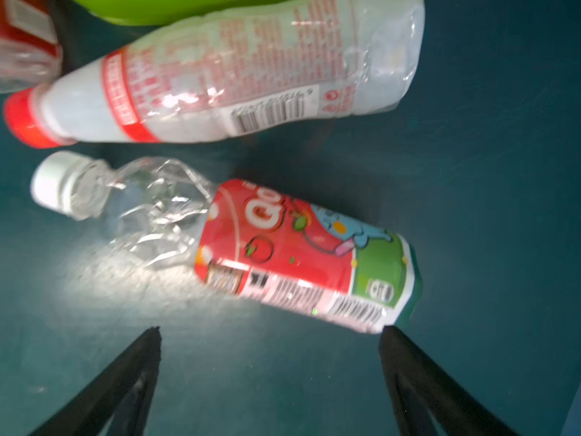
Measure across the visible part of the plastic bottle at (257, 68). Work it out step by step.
Physical span ~ 20.0 cm
Endpoints: (4, 113), (421, 39)
Apparent span = sqrt((421 - 4)**2 + (113 - 39)**2) = 424 px
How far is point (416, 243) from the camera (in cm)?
19.1
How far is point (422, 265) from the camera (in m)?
0.20
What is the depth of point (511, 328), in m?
0.22
